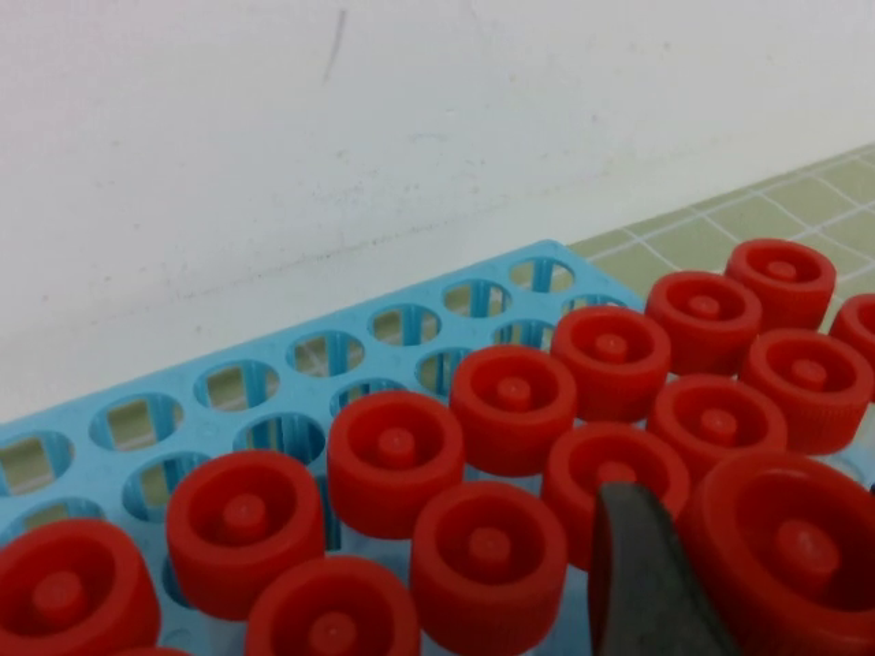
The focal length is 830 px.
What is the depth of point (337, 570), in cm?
14.2
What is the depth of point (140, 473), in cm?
23.4
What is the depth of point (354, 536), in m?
0.165
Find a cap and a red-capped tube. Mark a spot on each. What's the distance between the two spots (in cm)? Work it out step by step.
Cap: at (512, 395), depth ≈ 18.1 cm
Red-capped tube: at (244, 515), depth ≈ 15.3 cm
Offset across the image ≈ 5.5 cm
Depth offset = 18.1 - 15.3 = 2.8 cm
Total distance = √(offset across the image² + depth offset²) = √(5.5² + 2.8²) = 6.2 cm
